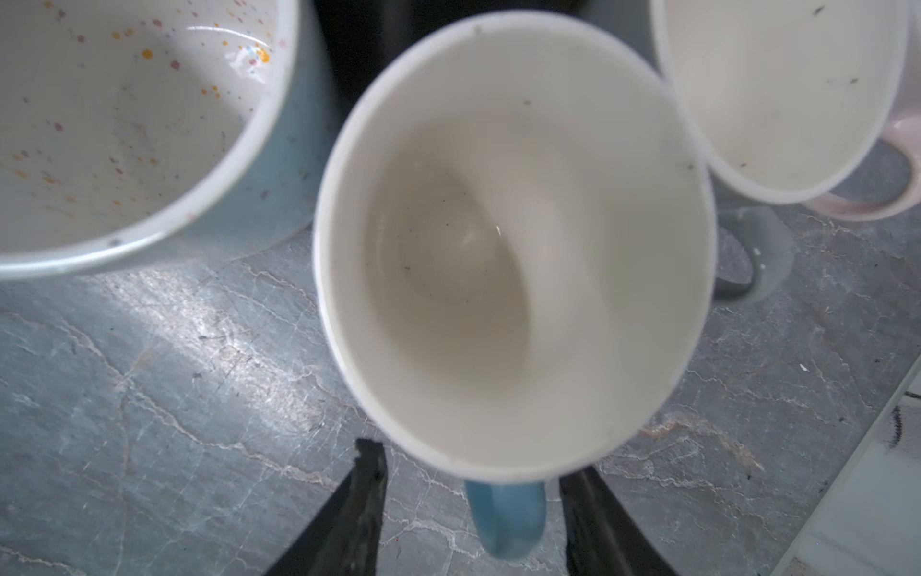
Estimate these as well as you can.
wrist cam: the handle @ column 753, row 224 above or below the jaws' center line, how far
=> Up 57 mm.
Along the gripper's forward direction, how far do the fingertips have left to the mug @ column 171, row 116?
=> Approx. 75 mm.
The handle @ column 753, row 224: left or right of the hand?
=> Right.
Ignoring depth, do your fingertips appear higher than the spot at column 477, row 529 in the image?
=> Yes.
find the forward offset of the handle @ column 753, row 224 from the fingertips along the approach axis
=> Approx. 30 mm.
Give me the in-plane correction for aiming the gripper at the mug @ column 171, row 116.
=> Left 112 mm; up 83 mm.
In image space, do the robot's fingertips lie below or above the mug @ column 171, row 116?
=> Below.
